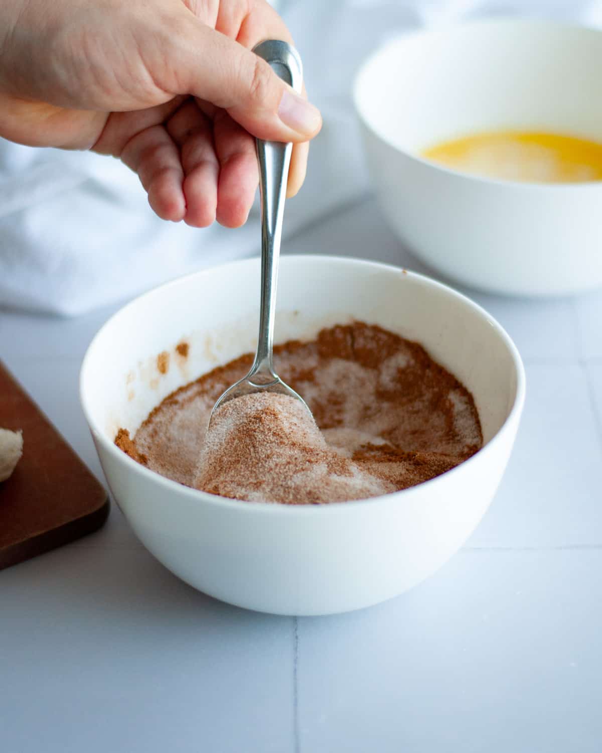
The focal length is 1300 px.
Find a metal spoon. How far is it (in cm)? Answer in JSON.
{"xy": [269, 235], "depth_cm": 45.5}
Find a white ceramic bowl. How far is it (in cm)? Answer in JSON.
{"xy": [300, 533], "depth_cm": 37.6}
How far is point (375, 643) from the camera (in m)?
0.422
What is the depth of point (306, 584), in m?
0.391
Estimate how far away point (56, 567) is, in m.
0.452
